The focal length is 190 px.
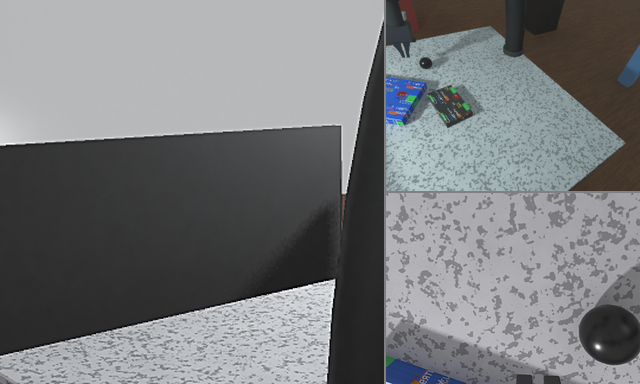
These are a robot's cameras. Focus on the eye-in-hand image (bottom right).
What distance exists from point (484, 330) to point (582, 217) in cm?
12.2

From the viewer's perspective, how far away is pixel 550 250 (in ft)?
0.476

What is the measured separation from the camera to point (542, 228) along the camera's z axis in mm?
142

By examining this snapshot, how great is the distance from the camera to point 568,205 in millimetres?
136

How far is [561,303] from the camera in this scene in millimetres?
154

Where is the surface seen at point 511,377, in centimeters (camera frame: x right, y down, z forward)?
(-0.1, 8.3, 17.5)

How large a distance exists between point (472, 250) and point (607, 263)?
0.107 m

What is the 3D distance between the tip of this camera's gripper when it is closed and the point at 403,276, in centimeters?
13.4

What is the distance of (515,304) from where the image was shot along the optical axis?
0.518 feet

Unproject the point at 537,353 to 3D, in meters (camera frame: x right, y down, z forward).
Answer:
(0.022, 0.058, 0.167)

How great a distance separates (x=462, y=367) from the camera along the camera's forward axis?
177 mm

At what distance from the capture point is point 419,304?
0.165 metres

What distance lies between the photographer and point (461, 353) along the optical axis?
0.567 ft

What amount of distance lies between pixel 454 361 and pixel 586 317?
12.4 cm

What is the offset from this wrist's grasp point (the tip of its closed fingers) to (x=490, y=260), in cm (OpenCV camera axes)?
(-3.2, -7.5, 4.5)

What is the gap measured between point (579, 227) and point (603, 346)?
86 millimetres

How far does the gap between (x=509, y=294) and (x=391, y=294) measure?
10.2cm

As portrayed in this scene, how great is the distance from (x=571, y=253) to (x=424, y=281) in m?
0.122

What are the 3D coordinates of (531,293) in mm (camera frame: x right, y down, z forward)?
(15, 4, 154)

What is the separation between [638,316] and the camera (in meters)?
0.152
